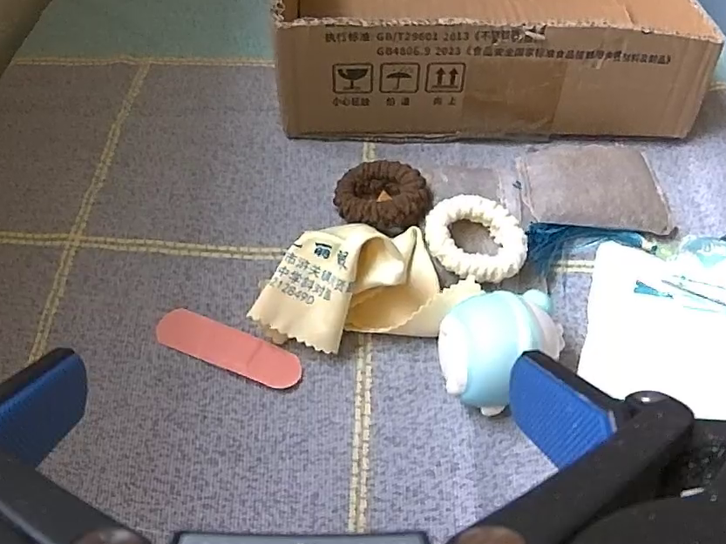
* **the cream scrunchie near (x=464, y=208) grip opening:** 2 inches.
* **more distant of the pale blue soft toy near (x=488, y=330) / the cream scrunchie near (x=464, y=208):** The cream scrunchie.
